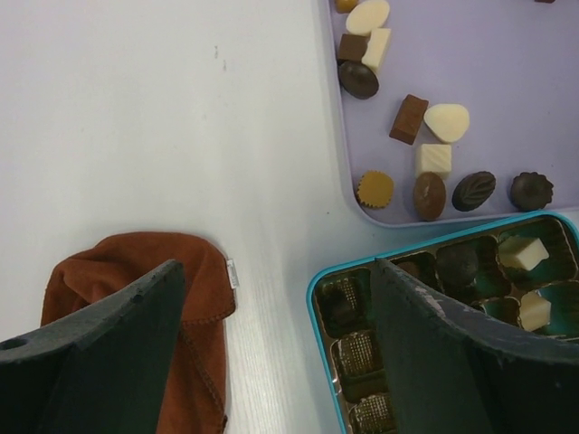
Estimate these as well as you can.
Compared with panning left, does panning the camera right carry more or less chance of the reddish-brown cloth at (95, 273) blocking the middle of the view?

less

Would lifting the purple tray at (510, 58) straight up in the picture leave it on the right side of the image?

yes

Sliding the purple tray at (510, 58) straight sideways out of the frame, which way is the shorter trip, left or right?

right

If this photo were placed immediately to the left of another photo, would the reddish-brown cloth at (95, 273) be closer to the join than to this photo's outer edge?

no

